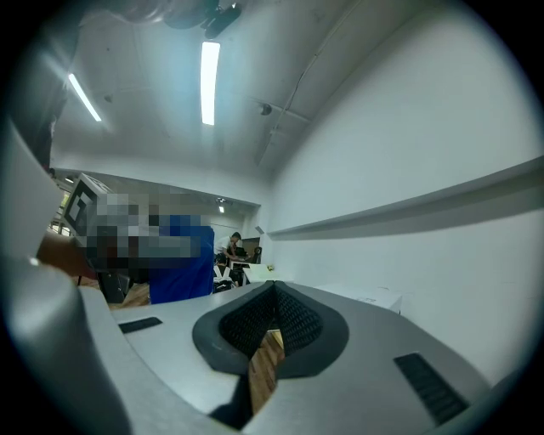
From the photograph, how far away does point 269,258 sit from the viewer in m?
2.71

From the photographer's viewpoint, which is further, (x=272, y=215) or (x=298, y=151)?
(x=272, y=215)

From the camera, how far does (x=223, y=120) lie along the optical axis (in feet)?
5.97

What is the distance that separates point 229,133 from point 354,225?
2.58 metres

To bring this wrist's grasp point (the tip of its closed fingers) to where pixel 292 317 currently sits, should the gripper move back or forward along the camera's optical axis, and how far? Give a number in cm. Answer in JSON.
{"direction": "back", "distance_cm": 3.0}

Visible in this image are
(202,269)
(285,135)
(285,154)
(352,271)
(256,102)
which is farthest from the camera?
(285,154)

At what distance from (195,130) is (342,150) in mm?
2614

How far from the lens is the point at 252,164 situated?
3046mm

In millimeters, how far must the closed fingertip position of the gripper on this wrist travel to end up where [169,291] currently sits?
142

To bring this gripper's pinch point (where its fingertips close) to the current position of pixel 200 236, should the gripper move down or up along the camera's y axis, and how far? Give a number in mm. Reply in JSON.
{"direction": "up", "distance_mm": 26}

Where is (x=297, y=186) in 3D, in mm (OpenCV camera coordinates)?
(342, -432, 1741)

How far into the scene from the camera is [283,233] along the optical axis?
231.3cm

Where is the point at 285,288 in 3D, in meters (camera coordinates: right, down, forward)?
(0.009, 0.056, 0.093)

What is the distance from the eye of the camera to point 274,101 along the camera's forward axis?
4.585ft

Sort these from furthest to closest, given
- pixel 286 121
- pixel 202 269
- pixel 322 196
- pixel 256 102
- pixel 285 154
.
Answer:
pixel 285 154 → pixel 286 121 → pixel 256 102 → pixel 322 196 → pixel 202 269

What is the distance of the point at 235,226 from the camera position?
4649 mm

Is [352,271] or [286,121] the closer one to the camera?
[352,271]

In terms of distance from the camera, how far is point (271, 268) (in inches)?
91.56

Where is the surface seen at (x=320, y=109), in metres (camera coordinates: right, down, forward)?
(0.655, -1.523, 1.426)

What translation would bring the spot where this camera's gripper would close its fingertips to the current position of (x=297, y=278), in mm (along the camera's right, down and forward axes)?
(323, 762, 1498)

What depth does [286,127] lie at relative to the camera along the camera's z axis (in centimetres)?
187.0

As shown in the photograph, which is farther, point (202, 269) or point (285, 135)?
point (285, 135)

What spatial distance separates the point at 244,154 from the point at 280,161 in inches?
35.39

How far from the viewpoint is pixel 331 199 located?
3.466 ft

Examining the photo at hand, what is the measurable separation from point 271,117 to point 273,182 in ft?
4.96

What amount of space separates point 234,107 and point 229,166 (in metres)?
1.43
